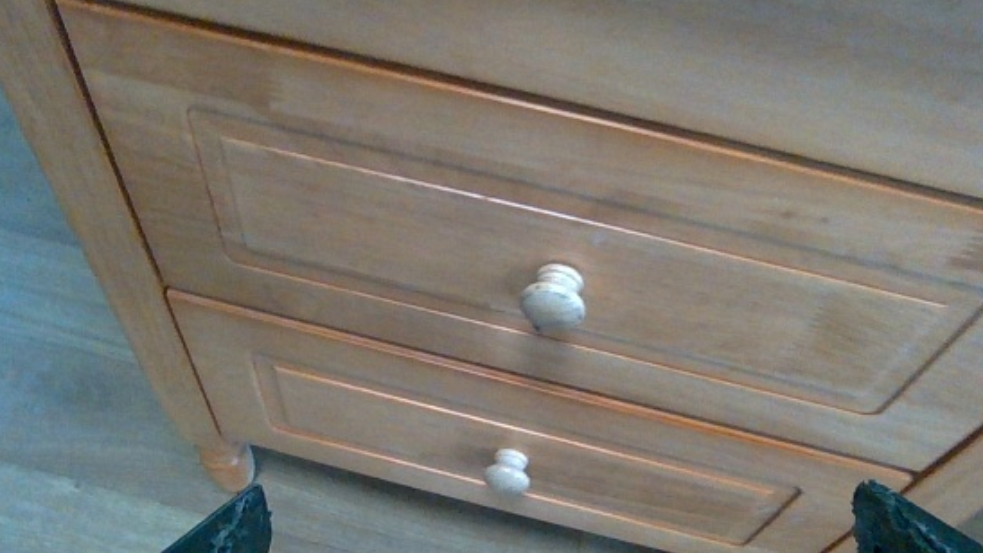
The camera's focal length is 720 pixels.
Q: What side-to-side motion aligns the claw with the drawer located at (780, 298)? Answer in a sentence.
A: For the fingers to line up with the drawer located at (780, 298), the hand should shift 97 millimetres to the right.
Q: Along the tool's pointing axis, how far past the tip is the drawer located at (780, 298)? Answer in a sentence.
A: The drawer located at (780, 298) lies ahead of the gripper tips, along the gripper axis, by 159 millimetres.
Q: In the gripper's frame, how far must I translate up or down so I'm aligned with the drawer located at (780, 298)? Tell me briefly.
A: It's 47 millimetres down in the gripper's frame.
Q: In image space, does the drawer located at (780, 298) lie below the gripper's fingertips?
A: No.
